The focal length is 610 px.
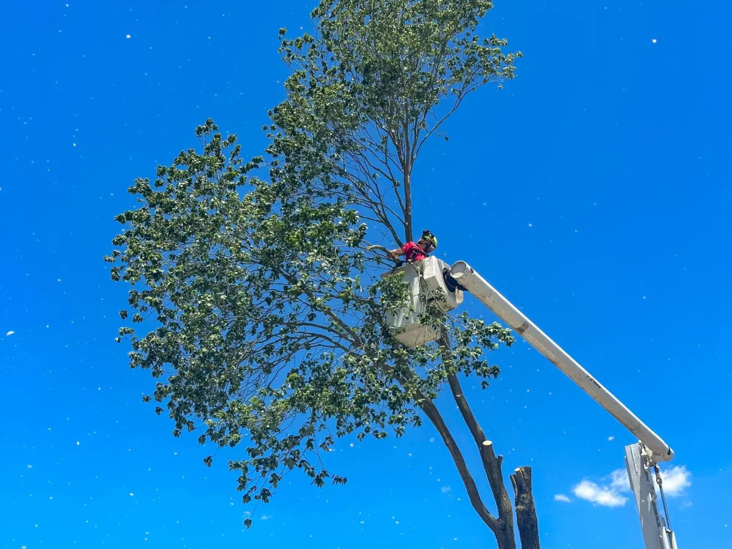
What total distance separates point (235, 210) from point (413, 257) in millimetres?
2957

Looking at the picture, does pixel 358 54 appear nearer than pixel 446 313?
No

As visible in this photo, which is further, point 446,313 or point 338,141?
point 338,141

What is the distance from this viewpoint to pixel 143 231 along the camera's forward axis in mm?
10445

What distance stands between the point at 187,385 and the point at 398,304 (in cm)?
370

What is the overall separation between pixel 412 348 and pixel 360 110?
506 cm

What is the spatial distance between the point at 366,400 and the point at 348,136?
5.44 meters

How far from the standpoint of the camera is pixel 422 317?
8.52 meters

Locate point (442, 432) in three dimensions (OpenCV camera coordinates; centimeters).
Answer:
(130, 269, 1040)

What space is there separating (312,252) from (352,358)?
165 centimetres

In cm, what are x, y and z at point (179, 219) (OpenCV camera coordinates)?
(-309, -91, 1015)

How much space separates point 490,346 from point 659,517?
3.03 m

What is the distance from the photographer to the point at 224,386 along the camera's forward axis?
966 centimetres

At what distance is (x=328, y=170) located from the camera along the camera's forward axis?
11.3 meters

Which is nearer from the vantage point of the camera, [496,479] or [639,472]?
[639,472]

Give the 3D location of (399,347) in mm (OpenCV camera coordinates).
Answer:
(501, 1078, 9062)

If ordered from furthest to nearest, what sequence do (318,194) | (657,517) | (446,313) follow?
(318,194)
(446,313)
(657,517)

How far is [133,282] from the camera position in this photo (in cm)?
980

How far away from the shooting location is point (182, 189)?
1027cm

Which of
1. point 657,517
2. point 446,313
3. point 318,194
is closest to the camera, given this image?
point 657,517

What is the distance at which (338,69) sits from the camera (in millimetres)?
12242

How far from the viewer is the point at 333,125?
11664mm

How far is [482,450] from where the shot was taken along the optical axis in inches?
395
